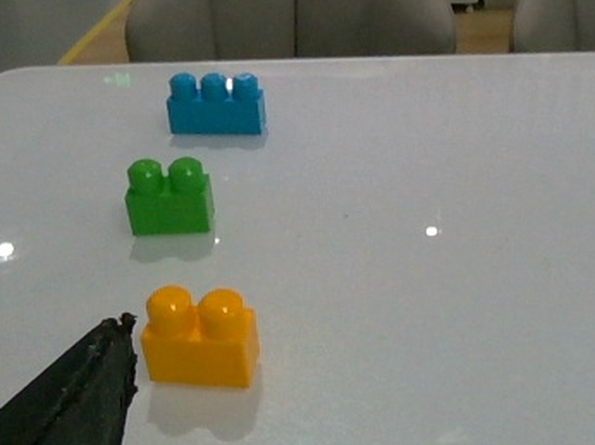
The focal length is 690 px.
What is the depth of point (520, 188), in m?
0.609
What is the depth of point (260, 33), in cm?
104.3
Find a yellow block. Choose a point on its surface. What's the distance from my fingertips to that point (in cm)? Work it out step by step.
Where the fingertips would meet: at (391, 307), depth ≈ 10.2 cm
Yellow block: at (198, 335), depth ≈ 39.8 cm
Ahead = object depth − fingertip depth = 39.8 − 10.2 = 29.6 cm
Right of the fingertips ≈ -8.6 cm
Down from the fingertips ≈ 7.9 cm
Total distance = √(ahead² + right² + down²) = √(29.6² + (-8.6)² + 7.9²) = 31.8 cm
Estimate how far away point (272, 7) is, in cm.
103.2
